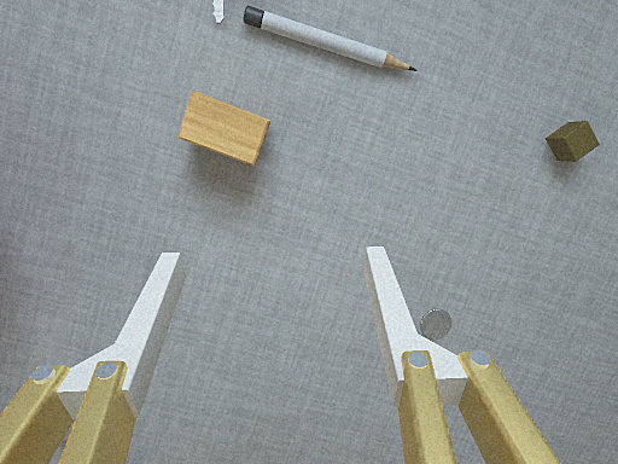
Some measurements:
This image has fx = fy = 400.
What's the camera's distance to the coin at <436, 324>? Reply in plain English.
Seen from the camera, the coin at <436, 324> lies at a depth of 319 mm.

Can you tell how far pixel <165, 225> is from the camera? Reply in plain English.
The camera sees pixel <165, 225> at a depth of 286 mm.

Camera-to-pen at <321, 39> range? Reply in plain English.
From where the picture was taken, the pen at <321, 39> is about 260 mm away.

